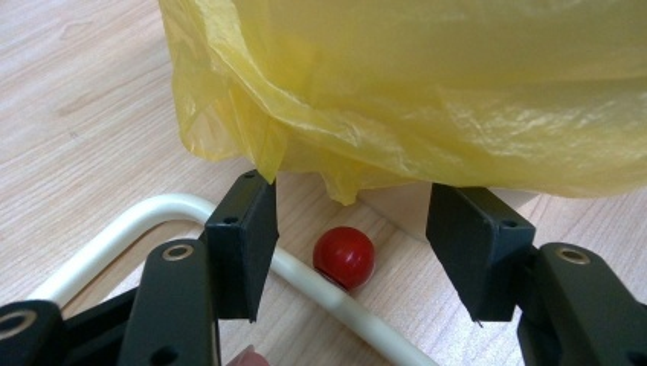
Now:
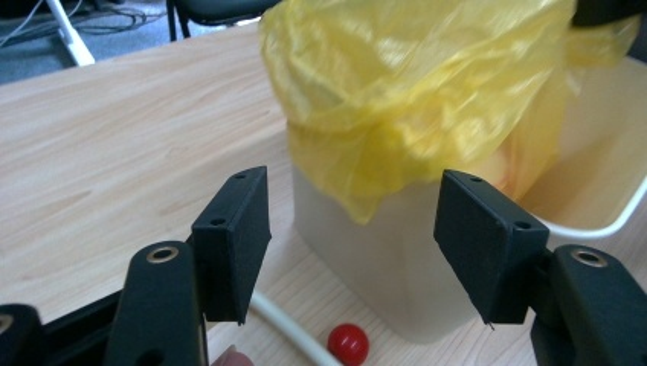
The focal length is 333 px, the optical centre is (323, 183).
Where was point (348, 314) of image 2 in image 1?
[341, 217]
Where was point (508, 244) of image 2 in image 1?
on the gripper
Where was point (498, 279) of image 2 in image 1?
on the gripper
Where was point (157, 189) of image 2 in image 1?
[53, 82]
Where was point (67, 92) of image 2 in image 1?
out of view
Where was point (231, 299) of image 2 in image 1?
on the gripper
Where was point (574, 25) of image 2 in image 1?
moved
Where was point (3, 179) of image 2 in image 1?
out of view
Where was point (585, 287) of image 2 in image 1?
on the gripper
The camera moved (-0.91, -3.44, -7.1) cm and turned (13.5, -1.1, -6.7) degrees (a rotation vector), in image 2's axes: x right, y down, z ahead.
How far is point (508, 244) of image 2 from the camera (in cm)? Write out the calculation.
Same point in image 1: it moves with the camera, so can't triangulate
Depth ~ 6.8 cm
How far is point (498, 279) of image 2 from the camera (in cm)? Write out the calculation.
Same point in image 1: it moves with the camera, so can't triangulate
Depth ~ 7.0 cm
